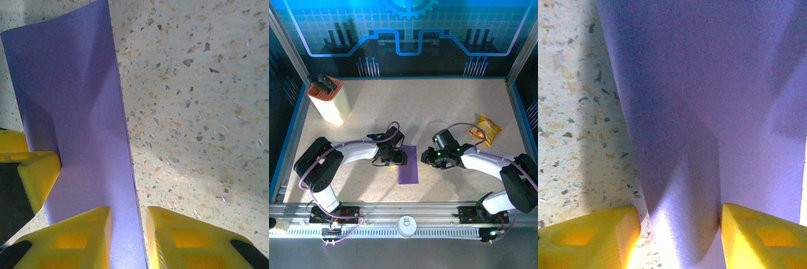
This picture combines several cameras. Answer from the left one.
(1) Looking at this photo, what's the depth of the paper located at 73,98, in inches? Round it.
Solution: 6 inches
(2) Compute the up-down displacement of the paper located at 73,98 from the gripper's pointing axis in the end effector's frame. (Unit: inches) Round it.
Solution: 1 inch up
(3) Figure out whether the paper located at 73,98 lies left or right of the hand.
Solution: left
